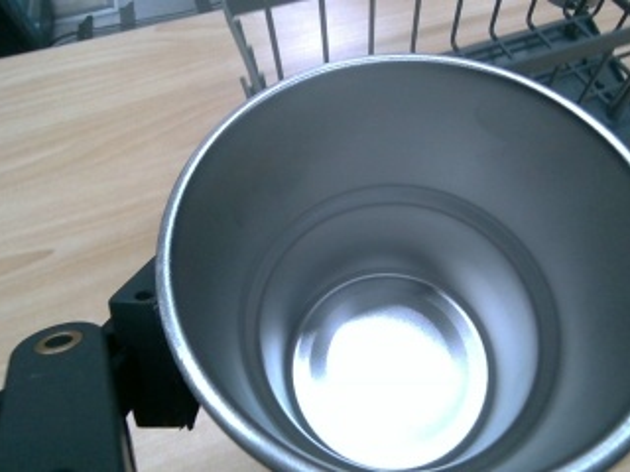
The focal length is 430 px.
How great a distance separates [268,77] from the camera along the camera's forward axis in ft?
1.053

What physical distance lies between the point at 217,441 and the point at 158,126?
21.0 centimetres

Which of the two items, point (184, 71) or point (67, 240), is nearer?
point (67, 240)

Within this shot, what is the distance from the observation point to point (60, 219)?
0.276 metres

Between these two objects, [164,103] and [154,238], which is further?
[164,103]

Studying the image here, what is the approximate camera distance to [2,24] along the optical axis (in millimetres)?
1161

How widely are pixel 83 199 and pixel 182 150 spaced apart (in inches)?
2.64

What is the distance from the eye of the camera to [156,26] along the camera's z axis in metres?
0.364

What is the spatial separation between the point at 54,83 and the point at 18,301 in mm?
178

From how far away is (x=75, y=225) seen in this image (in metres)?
0.272

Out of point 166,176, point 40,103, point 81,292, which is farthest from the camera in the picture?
point 40,103

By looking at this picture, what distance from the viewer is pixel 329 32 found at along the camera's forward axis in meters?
0.343

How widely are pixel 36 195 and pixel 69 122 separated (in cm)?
6.2

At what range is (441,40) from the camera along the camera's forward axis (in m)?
0.327

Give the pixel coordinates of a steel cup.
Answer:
[420,266]

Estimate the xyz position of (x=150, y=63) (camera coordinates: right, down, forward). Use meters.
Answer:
(-0.126, -0.133, 0.341)

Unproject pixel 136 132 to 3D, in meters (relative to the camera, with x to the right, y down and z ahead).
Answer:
(-0.121, -0.071, 0.305)

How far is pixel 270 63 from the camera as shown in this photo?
1.078 ft
